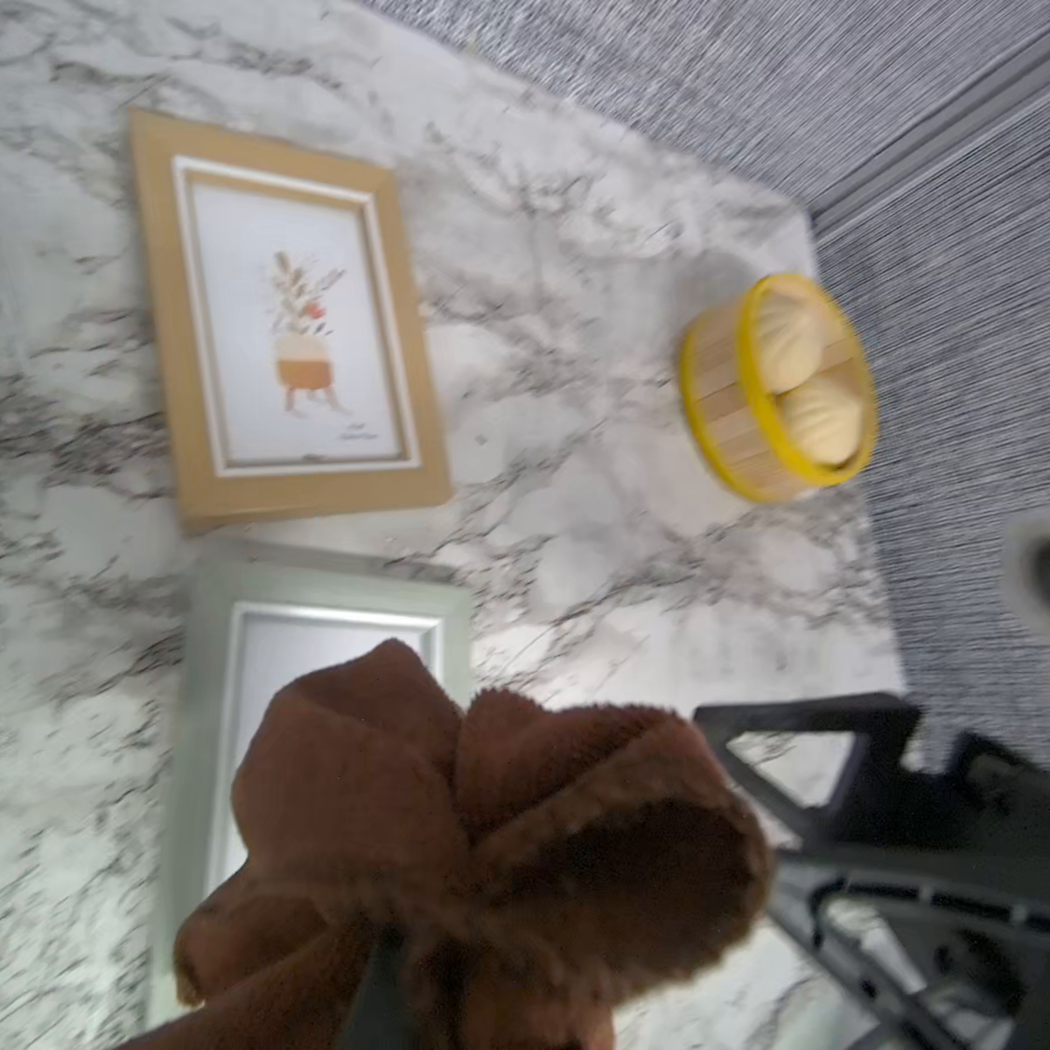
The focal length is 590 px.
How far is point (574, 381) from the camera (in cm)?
41.0
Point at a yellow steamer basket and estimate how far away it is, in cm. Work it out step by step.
Location: (744, 443)
Edges: (746, 293), (808, 490)
Apparent size = √((808 - 746)² + (490 - 293)²) = 207 px
Real size ≈ 14.3 cm
Depth = focal length · real size / apparent size = 590 · 14.3 / 207 = 40.8 cm
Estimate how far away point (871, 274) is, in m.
0.605
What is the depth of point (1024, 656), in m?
0.511
